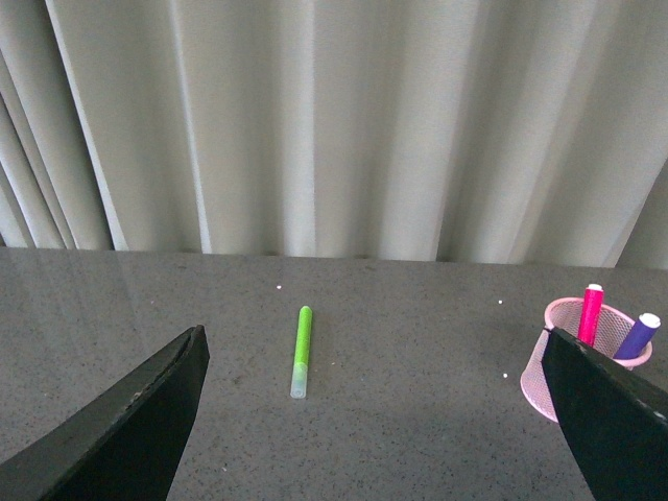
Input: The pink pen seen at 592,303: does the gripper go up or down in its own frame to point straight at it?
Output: down
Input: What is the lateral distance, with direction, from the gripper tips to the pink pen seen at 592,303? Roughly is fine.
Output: 21 cm right
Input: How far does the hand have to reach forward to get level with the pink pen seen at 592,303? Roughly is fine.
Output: 21 cm
